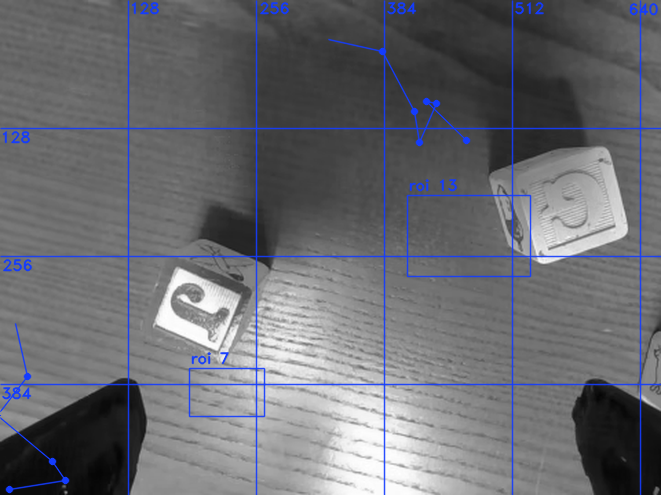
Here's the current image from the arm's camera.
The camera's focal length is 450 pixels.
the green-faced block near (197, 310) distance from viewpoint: 15cm
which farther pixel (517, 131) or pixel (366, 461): pixel (366, 461)
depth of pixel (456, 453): 19cm
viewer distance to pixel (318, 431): 19cm
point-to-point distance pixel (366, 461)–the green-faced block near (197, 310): 10cm
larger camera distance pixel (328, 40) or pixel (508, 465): pixel (508, 465)
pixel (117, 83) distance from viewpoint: 17cm
